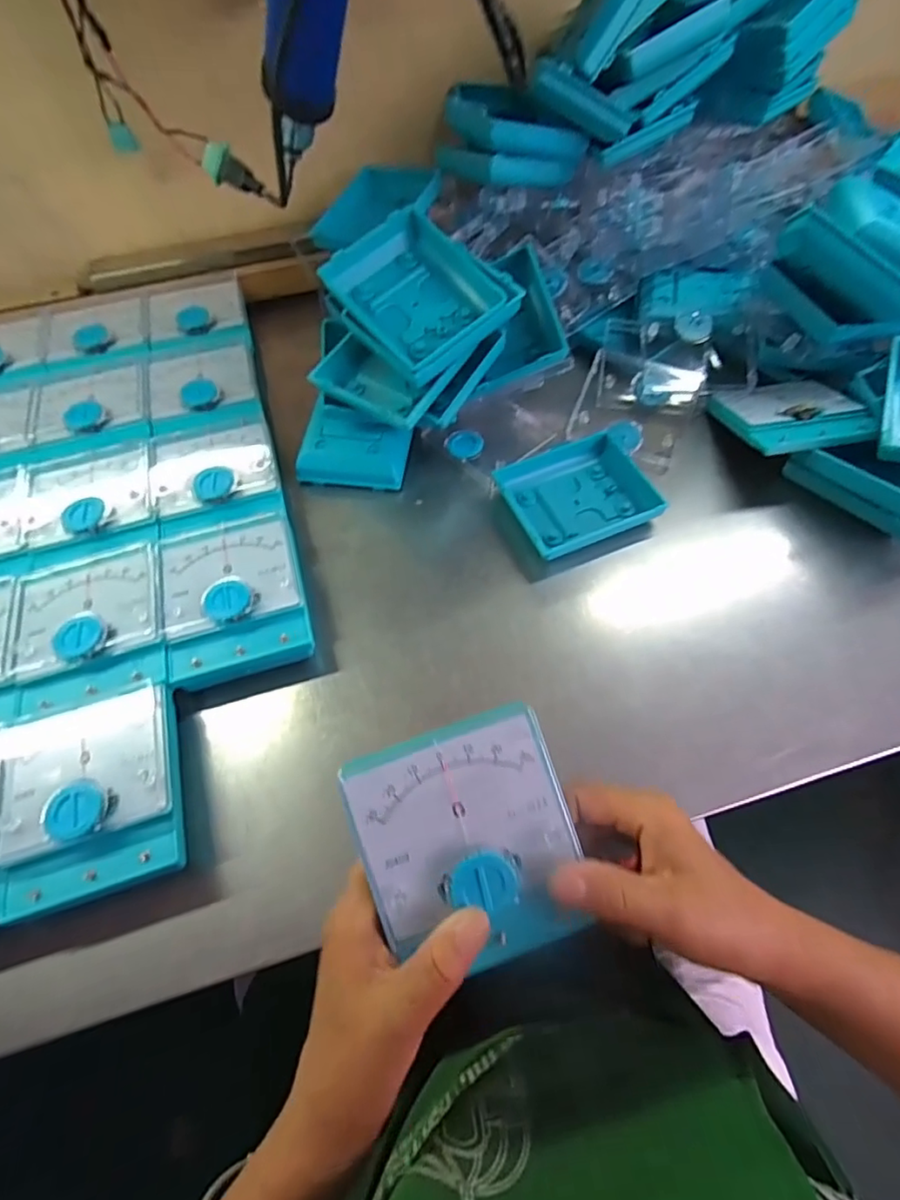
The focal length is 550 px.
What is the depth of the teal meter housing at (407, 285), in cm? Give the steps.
Opposite edges: (370, 231), (466, 357)
True size ~ 12.2 cm
Size in the image = sqrt((466 - 370)**2 + (357 - 231)**2) = 158 px
Distance from the camera = focal length * true size / size in the image = 550 * 12.2 / 158 = 42.5 cm
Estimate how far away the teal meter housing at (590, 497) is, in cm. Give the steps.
Opposite edges: (515, 520), (640, 469)
True size ~ 11.3 cm
Size in the image = sqrt((640 - 515)**2 + (520 - 469)**2) = 135 px
Distance from the camera = focal length * true size / size in the image = 550 * 11.3 / 135 = 46.0 cm
